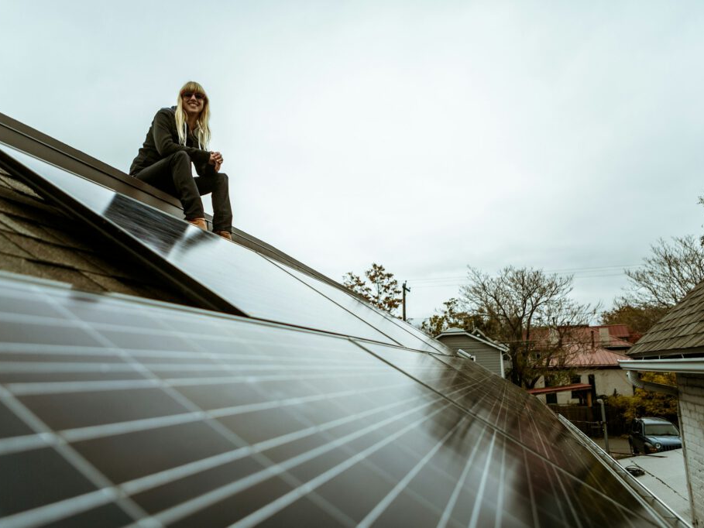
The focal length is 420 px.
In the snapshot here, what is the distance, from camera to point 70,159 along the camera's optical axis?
3746mm

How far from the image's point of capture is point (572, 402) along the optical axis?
4389cm

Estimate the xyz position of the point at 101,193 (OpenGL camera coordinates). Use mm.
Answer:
(-1563, 442, -2619)

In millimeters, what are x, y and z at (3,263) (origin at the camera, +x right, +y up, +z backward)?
(-1360, 1, -1632)

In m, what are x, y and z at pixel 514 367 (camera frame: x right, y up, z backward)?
(14.38, -9.16, -37.43)

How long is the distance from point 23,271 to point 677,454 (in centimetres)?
2527

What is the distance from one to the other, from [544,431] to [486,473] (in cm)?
228

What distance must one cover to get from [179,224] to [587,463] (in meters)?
3.28

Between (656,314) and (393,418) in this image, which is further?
(656,314)

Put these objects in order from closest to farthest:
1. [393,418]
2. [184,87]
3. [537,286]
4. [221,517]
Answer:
[221,517]
[393,418]
[184,87]
[537,286]

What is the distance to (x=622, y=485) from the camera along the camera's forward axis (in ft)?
8.19

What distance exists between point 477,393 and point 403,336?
1930mm

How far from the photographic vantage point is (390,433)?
3.86 feet

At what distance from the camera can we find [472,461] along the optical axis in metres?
1.24

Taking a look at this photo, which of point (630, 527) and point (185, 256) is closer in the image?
point (630, 527)

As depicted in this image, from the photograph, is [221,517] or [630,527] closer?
[221,517]

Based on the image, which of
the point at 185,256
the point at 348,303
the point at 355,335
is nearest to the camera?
the point at 185,256

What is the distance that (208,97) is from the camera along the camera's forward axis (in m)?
4.35

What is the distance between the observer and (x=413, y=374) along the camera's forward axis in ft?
8.20

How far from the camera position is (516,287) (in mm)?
37212

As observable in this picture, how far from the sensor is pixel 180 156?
398 cm

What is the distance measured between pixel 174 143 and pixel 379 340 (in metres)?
2.67

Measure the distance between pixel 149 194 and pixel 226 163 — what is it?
50.6 meters
